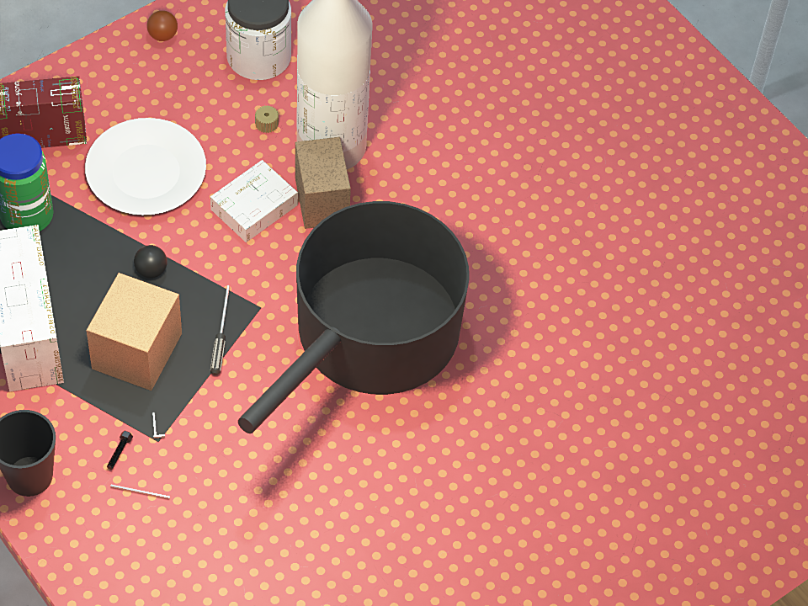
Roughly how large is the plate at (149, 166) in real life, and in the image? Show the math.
Physical size ≈ 14.8 cm
Endpoints: (85, 166), (205, 166)
Apparent size = 205 - 85 = 120 px
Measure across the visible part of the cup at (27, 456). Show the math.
Physical size ≈ 10.0 cm
Endpoints: (27, 410), (27, 496)
Apparent size = 496 - 410 = 86 px
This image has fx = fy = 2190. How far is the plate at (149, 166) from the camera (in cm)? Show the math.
Depth = focal length · physical size / apparent size = 2190 · 14.8 / 120 = 270.1 cm
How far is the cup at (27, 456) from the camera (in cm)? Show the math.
Depth = focal length · physical size / apparent size = 2190 · 10.0 / 86 = 254.7 cm
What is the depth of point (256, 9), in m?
2.727
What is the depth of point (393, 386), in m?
2.552
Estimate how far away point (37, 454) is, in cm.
248.9
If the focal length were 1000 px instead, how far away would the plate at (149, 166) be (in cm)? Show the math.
Depth = focal length · physical size / apparent size = 1000 · 14.8 / 120 = 123.3 cm
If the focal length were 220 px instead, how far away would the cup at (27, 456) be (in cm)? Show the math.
Depth = focal length · physical size / apparent size = 220 · 10.0 / 86 = 25.6 cm
